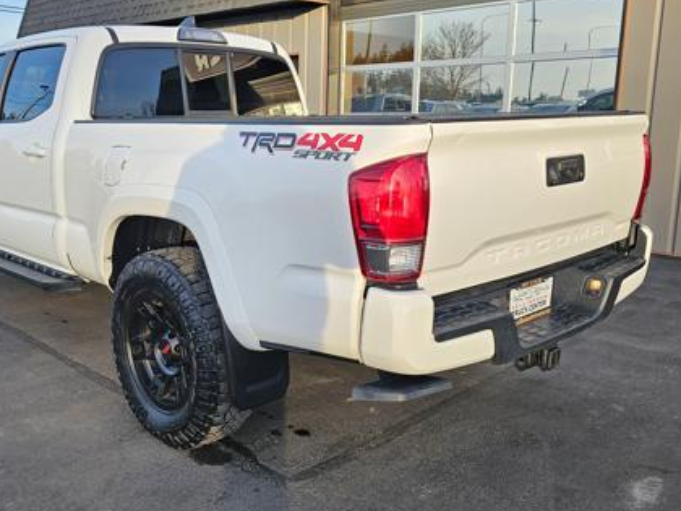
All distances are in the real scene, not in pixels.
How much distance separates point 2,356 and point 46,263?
74 cm

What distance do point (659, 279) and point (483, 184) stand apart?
500 cm

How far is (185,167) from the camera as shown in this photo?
10.0 ft

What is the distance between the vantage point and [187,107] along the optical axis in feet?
14.6

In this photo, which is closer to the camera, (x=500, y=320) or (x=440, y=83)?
(x=500, y=320)

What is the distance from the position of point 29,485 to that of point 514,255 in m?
2.26

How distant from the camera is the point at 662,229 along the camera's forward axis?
7.90m

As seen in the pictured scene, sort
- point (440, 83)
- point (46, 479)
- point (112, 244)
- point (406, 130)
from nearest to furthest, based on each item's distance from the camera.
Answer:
point (406, 130)
point (46, 479)
point (112, 244)
point (440, 83)

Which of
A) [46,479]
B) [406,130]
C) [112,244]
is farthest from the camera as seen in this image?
[112,244]

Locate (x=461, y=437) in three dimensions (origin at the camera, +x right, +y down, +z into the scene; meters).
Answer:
(0.59, 0.90, 3.60)

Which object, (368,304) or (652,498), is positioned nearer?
(368,304)

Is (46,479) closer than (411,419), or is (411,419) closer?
(46,479)

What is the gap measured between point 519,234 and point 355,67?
8.68 meters

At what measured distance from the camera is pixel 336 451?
3371mm

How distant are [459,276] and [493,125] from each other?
570mm

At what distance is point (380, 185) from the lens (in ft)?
7.85

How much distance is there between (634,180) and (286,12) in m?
8.80

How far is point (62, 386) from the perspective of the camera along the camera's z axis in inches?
158

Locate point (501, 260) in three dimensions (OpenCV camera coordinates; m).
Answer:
(0.64, 0.02, 2.89)

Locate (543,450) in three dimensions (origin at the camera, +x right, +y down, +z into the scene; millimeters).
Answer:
(968, 932, 3508)

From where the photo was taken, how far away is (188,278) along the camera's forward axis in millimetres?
3110

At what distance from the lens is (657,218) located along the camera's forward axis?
7886mm

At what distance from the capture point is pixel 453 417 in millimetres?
3828
